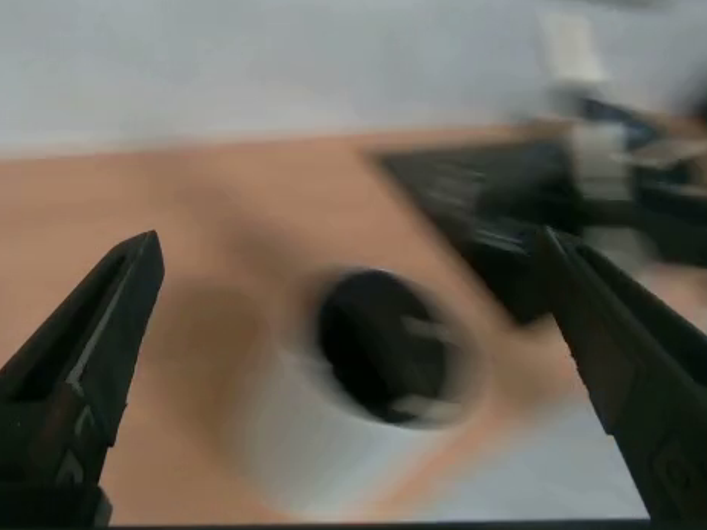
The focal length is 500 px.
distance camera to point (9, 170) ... 0.554 meters
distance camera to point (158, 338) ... 0.508 meters
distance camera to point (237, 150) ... 0.773 meters
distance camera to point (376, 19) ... 0.691 meters
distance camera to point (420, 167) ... 0.981 meters
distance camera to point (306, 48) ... 0.751 meters
